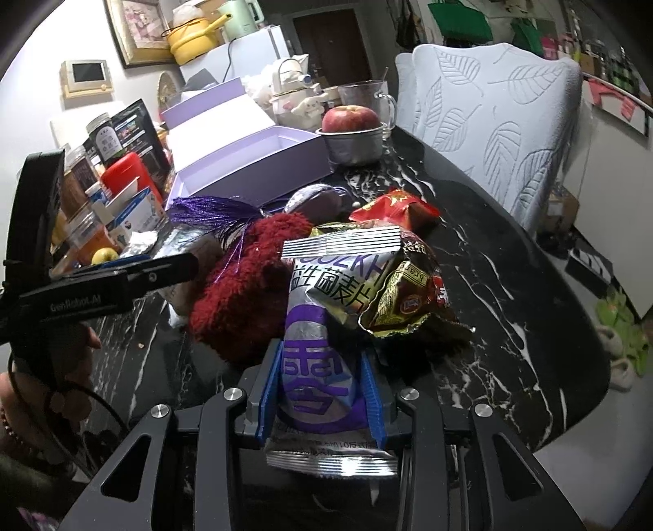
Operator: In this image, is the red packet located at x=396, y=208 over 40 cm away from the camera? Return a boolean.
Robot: false
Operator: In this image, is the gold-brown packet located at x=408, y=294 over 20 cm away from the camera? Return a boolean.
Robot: false
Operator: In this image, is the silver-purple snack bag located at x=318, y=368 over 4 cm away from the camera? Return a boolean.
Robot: true
